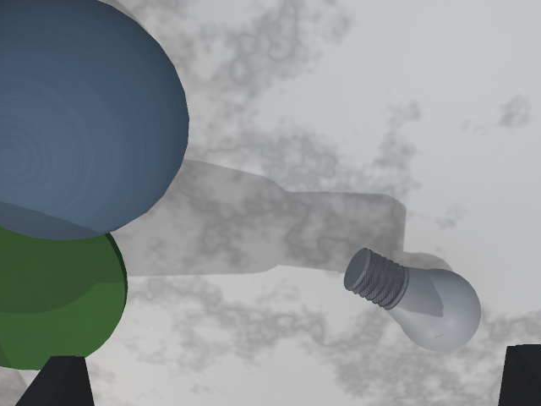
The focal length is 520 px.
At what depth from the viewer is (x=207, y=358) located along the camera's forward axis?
0.220 meters

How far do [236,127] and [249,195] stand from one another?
26 mm

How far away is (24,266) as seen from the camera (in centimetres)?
20.1

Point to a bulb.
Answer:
(418, 299)

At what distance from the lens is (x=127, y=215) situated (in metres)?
0.140

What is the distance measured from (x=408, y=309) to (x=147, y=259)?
0.324 feet

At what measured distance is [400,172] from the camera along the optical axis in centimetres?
18.6

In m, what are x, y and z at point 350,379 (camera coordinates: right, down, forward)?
(0.034, 0.075, 0.223)

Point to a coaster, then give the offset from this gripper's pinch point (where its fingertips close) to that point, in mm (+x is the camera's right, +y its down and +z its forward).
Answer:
(19,288), offset (-103, -14, 66)

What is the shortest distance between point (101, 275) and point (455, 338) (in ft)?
0.430

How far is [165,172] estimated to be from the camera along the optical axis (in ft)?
0.459

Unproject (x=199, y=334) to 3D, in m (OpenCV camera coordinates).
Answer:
(-0.029, 0.054, 0.216)

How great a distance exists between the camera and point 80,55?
0.392 feet

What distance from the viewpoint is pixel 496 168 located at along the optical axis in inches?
7.27

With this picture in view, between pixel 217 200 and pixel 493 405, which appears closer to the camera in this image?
pixel 217 200

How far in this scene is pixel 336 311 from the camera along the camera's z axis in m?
0.210

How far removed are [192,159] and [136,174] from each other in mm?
57

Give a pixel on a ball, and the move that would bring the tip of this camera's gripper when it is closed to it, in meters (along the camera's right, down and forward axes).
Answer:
(56, 117), offset (-0.054, -0.066, -0.023)

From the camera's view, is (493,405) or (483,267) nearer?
(483,267)
